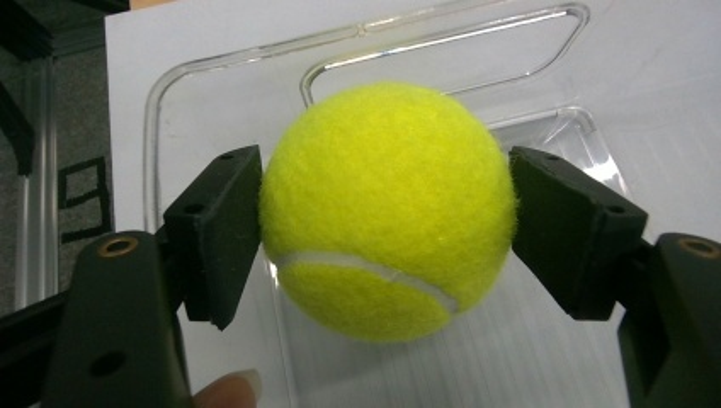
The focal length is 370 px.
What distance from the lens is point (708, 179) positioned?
0.495ft

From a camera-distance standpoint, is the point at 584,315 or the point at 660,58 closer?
the point at 584,315

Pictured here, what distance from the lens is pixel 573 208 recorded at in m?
0.080

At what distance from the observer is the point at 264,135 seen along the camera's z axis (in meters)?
0.165

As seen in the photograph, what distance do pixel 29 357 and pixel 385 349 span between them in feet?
0.338

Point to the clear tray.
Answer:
[442, 41]

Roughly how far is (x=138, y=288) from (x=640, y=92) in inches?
8.00

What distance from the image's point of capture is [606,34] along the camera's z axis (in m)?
0.174

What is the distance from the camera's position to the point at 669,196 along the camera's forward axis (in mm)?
149

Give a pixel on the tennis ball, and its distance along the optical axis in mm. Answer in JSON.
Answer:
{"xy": [386, 208], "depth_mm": 69}

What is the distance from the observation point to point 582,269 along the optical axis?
0.255ft

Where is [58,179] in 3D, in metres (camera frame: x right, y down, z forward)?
(-0.774, -0.064, 0.938)

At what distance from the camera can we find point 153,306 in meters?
0.058

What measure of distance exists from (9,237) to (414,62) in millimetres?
1134

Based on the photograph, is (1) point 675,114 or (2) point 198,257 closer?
(2) point 198,257

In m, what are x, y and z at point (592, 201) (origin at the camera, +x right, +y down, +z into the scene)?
(0.048, -0.001, 0.075)

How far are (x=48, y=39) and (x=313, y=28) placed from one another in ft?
4.219

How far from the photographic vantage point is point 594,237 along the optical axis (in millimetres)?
74

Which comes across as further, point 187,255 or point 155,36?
point 155,36
